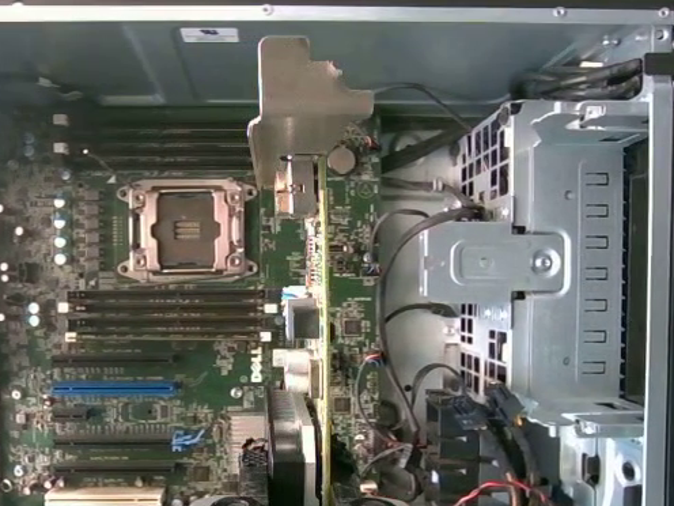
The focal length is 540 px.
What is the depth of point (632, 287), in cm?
31.9
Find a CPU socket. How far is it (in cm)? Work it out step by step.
Location: (186, 223)
Endpoints: (128, 230), (243, 230)
Size in pixels = 243 - 128 = 115 px
Actual size ≈ 8.4 cm
Distance from the camera = focal length * actual size / size in pixels = 540 * 8.4 / 115 = 39.4 cm
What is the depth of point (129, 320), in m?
0.395
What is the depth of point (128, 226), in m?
0.395
